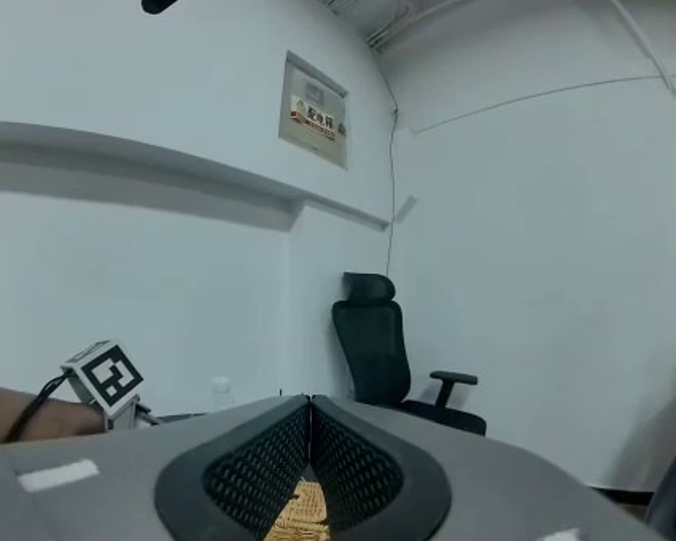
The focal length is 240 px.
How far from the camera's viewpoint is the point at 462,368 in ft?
3.997

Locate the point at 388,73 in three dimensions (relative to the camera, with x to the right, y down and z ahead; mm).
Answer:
(428, -1528, 1572)

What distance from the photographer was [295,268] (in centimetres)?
104.6

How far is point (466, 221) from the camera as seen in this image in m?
1.254

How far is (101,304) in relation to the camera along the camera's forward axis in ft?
1.724

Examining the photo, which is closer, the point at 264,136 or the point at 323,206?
the point at 264,136

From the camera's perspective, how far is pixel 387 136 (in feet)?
4.889

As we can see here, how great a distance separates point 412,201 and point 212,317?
4.230ft

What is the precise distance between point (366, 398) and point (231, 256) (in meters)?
0.818

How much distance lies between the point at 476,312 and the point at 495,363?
0.287 meters

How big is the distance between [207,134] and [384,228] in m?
1.113

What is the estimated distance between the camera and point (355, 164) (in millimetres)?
1228

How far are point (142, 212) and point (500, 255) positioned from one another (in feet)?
5.158

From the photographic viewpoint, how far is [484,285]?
46.57 inches

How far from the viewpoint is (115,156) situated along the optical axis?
0.540m

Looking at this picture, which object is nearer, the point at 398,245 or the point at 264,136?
the point at 264,136

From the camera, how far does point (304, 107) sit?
103.3 cm

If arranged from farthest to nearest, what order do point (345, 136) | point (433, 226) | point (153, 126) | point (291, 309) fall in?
point (433, 226)
point (345, 136)
point (291, 309)
point (153, 126)

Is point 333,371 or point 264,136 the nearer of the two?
point 264,136

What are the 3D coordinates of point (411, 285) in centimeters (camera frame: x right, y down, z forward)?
(45.4, 9.1, 145.9)

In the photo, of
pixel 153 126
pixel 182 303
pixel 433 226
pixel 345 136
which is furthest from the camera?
pixel 433 226

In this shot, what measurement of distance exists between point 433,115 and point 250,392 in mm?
1886

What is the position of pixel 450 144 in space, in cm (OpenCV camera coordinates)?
(69.2, -76.2, 130.9)
